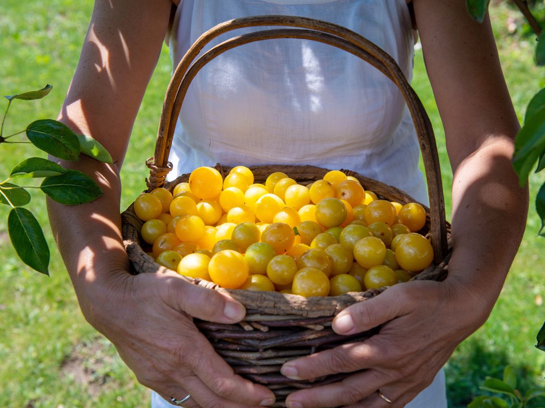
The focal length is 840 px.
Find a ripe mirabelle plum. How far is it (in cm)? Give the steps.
Pixel: (310, 283)
Endpoints: (291, 282), (329, 284)
Size in pixels = √((329 − 291)² + (284 − 282)²) = 38 px
True size ≈ 2.7 cm
Depth = focal length × true size / size in pixels = 840 × 2.7 / 38 = 59.7 cm
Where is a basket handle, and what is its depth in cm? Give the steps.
Pixel: (317, 36)
Endpoints: (182, 59), (433, 138)
Size in pixels = √((433 − 182)² + (138 − 59)²) = 263 px
True size ≈ 20.5 cm
Depth = focal length × true size / size in pixels = 840 × 20.5 / 263 = 65.5 cm
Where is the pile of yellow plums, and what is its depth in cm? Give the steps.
Pixel: (284, 232)
Endpoints: (137, 214), (431, 248)
Size in pixels = √((431 − 137)² + (248 − 214)²) = 296 px
True size ≈ 24.4 cm
Depth = focal length × true size / size in pixels = 840 × 24.4 / 296 = 69.2 cm
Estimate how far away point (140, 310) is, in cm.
59.5
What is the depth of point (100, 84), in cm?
72.0
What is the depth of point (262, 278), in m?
0.629
